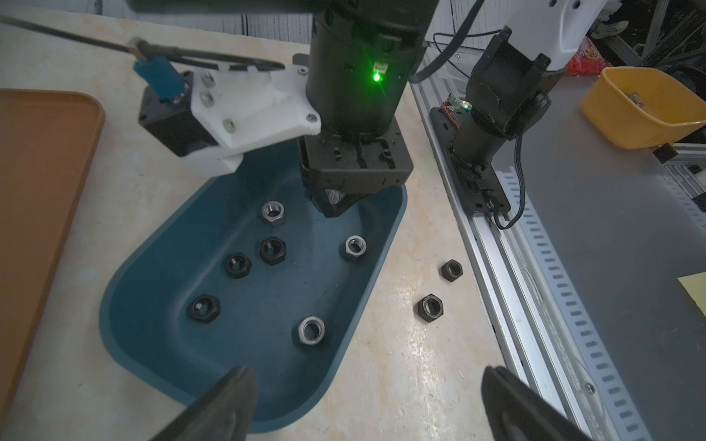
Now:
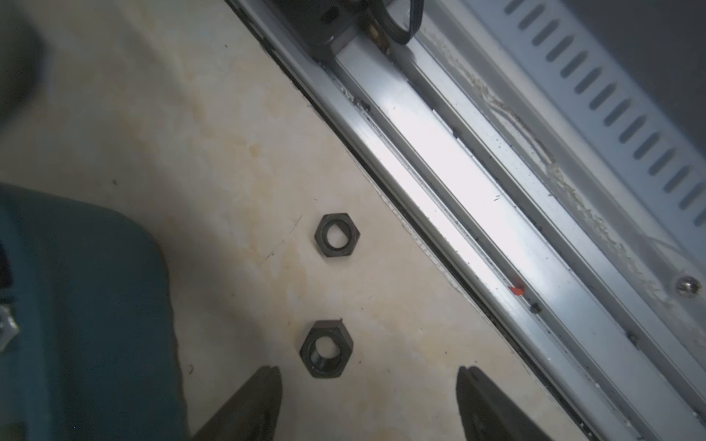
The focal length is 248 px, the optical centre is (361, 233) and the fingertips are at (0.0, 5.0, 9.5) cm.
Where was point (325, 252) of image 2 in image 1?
[443, 274]
